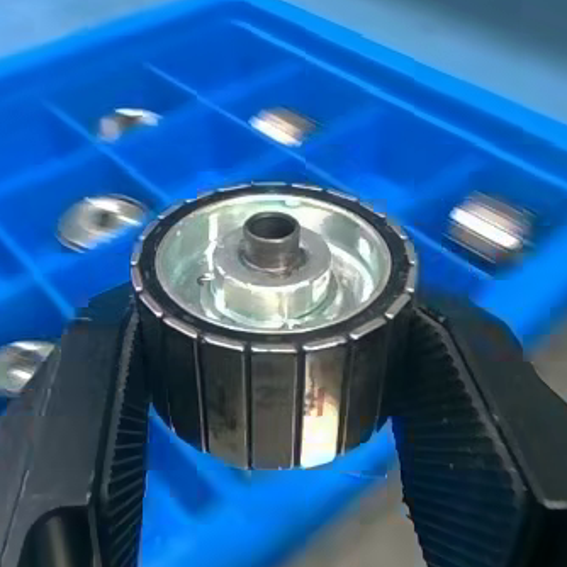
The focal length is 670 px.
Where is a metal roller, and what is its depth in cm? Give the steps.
Pixel: (274, 286)
Edges: (141, 325), (404, 325)
Span in the image = 404 - 141 = 263 px
Real span ≈ 3.1 cm
Depth = focal length × real span / span in the image = 670 × 3.1 / 263 = 7.9 cm
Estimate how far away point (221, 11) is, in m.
0.354
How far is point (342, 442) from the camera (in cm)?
8.2
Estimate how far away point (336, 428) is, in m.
0.080
